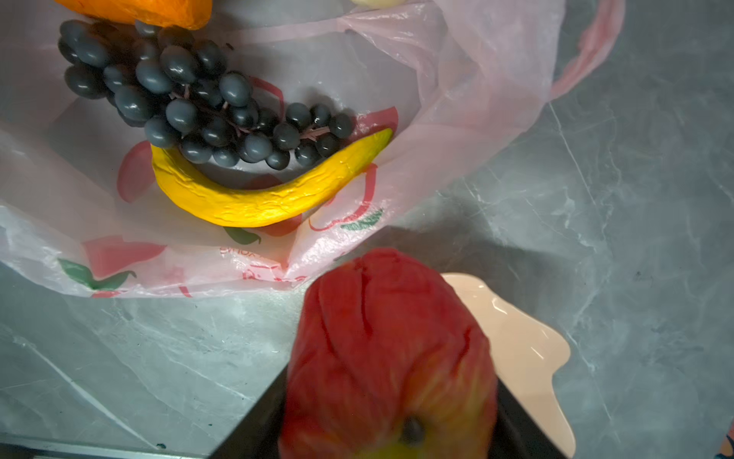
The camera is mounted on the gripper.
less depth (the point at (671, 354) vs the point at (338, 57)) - The point at (338, 57).
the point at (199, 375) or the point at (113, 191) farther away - The point at (199, 375).
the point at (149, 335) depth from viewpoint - 241 mm.
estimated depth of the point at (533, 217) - 242 mm.
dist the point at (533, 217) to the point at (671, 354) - 229 mm.
